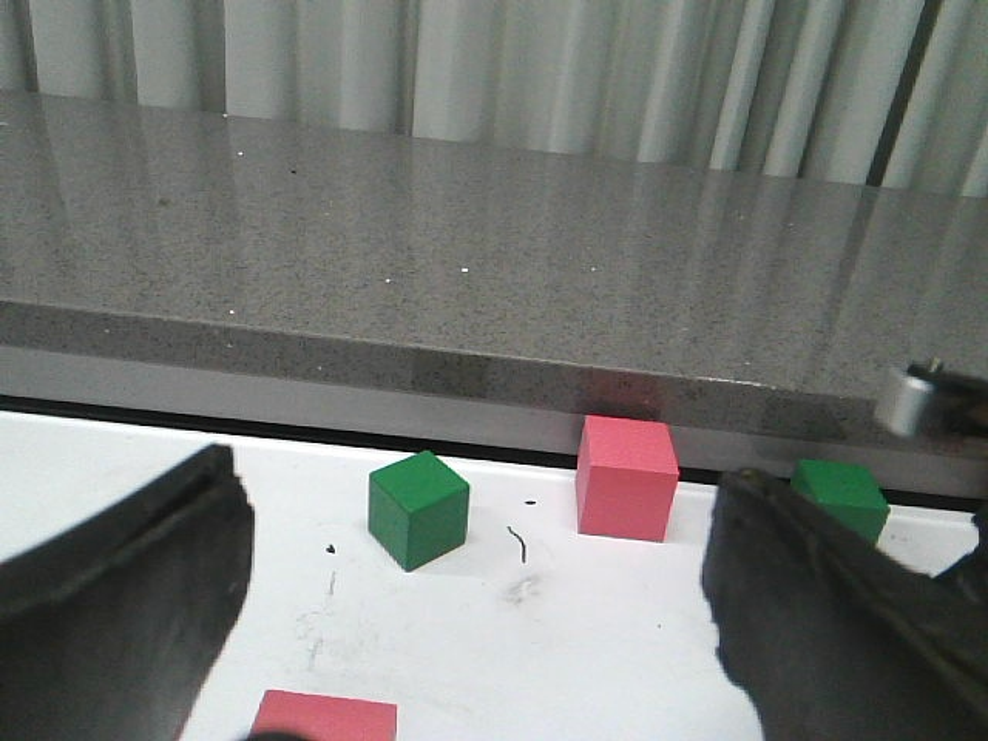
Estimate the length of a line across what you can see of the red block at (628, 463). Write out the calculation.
Real size ≈ 8.1 cm
Edge pixels: (621, 535), (633, 420)
Size in pixels = √((633 - 621)² + (535 - 420)²) = 116 px
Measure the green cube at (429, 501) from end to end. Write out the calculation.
Real size ≈ 7.5 cm
Edge pixels: (370, 532), (467, 483)
Size in pixels = √((467 - 370)² + (532 - 483)²) = 109 px
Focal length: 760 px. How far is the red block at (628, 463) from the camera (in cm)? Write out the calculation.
Distance from the camera = focal length · real size / size in pixels = 760 · 8.1 / 116 = 53.1 cm
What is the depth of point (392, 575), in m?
0.483
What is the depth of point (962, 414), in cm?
29.1
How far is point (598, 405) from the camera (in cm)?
56.7
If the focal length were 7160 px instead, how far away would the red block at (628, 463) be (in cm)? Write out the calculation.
Distance from the camera = focal length · real size / size in pixels = 7160 · 8.1 / 116 = 500.0 cm
